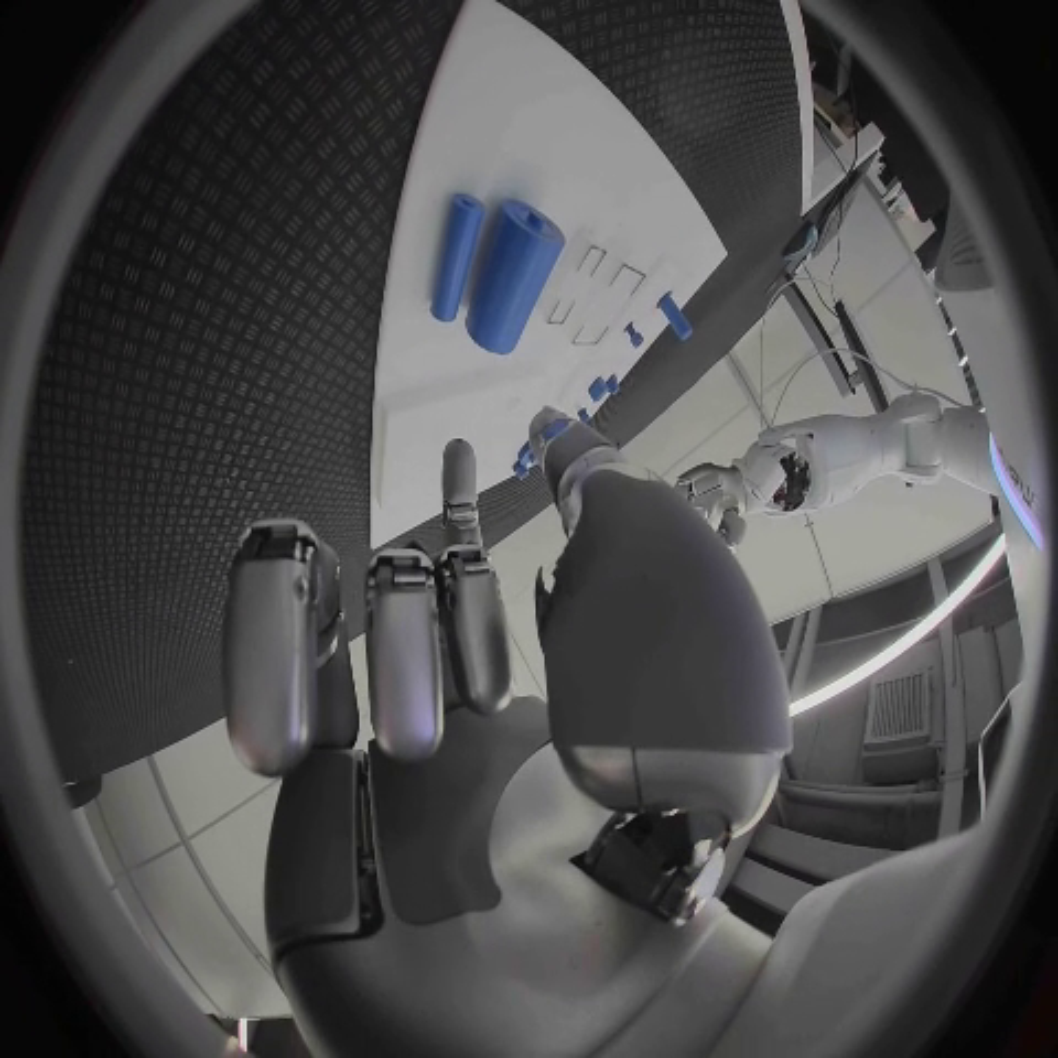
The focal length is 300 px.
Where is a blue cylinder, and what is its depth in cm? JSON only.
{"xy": [523, 252], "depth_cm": 10.7}
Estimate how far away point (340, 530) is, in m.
0.255
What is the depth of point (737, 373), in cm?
120.8
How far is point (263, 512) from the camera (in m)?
0.160
